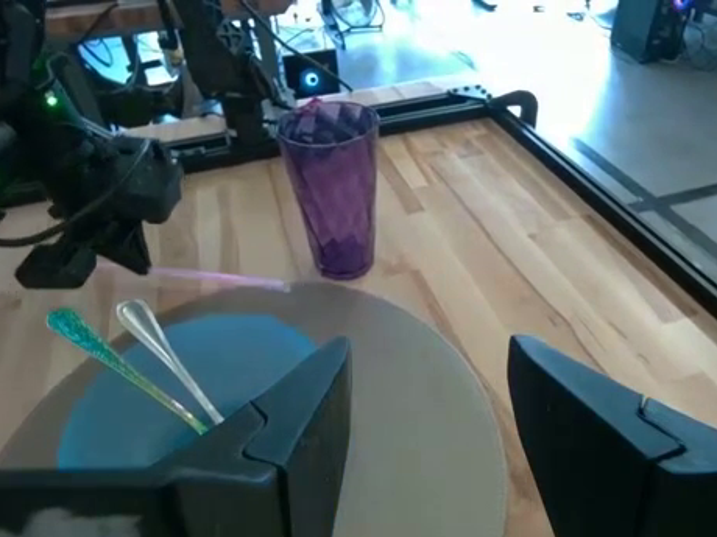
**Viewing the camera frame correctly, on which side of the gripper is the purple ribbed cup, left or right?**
left

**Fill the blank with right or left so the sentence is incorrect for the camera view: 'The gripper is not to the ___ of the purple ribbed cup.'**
right

